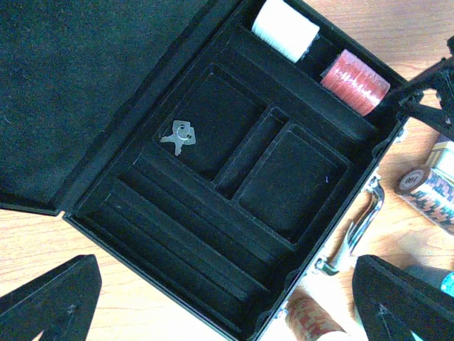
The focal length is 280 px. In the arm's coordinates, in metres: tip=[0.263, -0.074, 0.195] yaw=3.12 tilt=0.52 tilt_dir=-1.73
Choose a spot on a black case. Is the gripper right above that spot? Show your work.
Black case: pixel (223, 223)
Going straight down, the gripper lands at: (212, 223)
Offset right in the image ≈ 0.010 m
Offset up in the image ≈ -0.001 m
Image right, in the arm's axes = (cos(yaw), sin(yaw)) = (cos(3.12), sin(3.12)) = (-1.000, 0.022)
Image up, in the arm's axes = (-sin(yaw), cos(yaw)) = (-0.022, -1.000)
Move = offset right × image right + offset up × image up = 0.010 × (-1.000, 0.022) + (-0.001) × (-0.022, -1.000) = (-0.010, 0.001) m
Target = tip + move = (0.263, -0.074) + (-0.010, 0.001) = (0.253, -0.073) m
Length of the move = √((-0.010)² + 0.001²) = 0.010 m
Lined up (within 0.02 m)? 0.010 < 0.02, so yes
